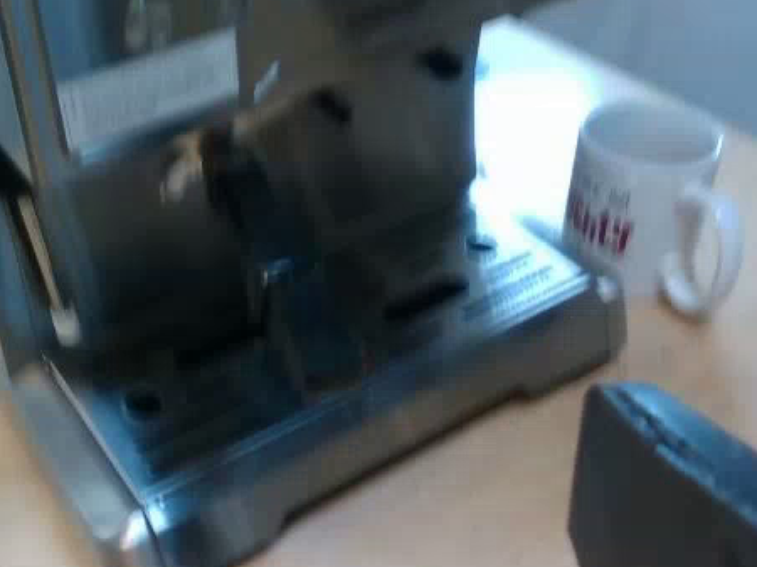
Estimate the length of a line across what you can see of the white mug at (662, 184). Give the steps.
True span ≈ 11.7 cm
Opposite edges: (644, 296), (675, 108)
Span in the image = sqrt((675 - 644)^2 + (296 - 108)^2) = 191 px
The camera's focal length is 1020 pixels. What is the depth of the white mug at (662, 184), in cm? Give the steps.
Distance = focal length * true span / span in the image = 1020 * 11.7 / 191 = 62.5 cm
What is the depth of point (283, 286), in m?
0.354
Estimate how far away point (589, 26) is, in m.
1.581
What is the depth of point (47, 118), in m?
0.340
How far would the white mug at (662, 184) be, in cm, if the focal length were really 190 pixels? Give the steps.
Distance = focal length * true span / span in the image = 190 * 11.7 / 191 = 11.6 cm
